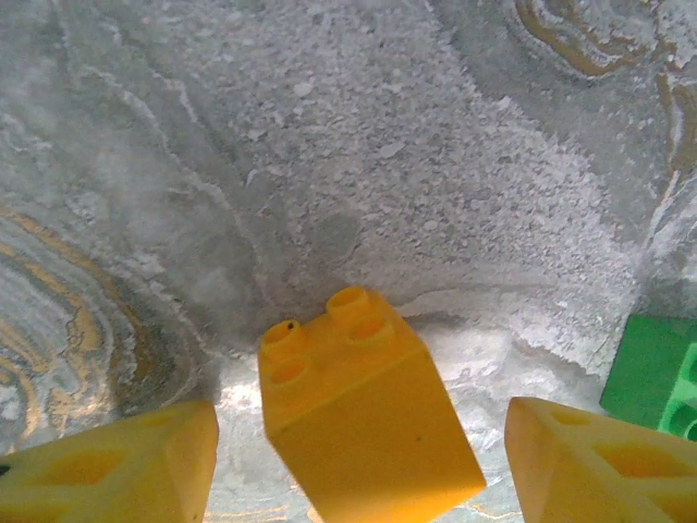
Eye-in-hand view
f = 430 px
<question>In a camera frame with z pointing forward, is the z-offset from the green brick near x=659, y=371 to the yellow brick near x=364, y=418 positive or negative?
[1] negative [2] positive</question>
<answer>1</answer>
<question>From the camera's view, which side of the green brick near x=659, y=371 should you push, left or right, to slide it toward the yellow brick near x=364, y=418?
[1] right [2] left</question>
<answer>1</answer>
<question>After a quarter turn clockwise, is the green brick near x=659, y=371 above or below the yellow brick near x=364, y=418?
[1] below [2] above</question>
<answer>1</answer>
